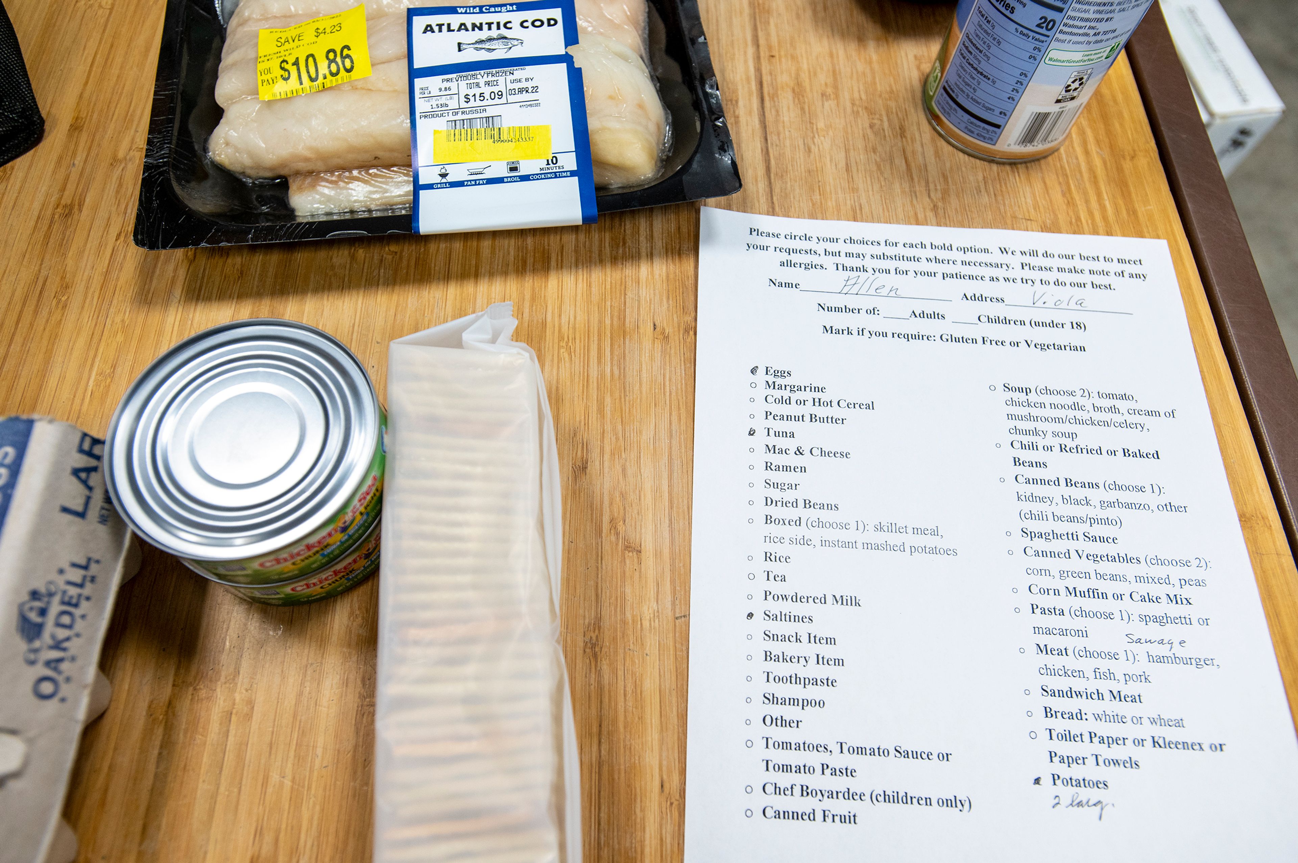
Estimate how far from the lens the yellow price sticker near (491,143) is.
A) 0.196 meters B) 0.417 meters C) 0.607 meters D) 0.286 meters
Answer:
B) 0.417 meters
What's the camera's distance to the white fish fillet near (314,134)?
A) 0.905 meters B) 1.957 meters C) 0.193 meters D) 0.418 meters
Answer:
D) 0.418 meters
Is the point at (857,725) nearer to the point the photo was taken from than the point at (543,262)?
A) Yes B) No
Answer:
A) Yes
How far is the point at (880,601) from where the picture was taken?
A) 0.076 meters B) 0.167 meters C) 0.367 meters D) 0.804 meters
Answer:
C) 0.367 meters
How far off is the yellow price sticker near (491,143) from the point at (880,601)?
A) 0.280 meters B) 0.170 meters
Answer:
A) 0.280 meters
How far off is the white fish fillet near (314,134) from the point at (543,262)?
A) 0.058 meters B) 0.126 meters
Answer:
B) 0.126 meters
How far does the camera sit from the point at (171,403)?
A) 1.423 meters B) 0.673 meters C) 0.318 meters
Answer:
C) 0.318 meters
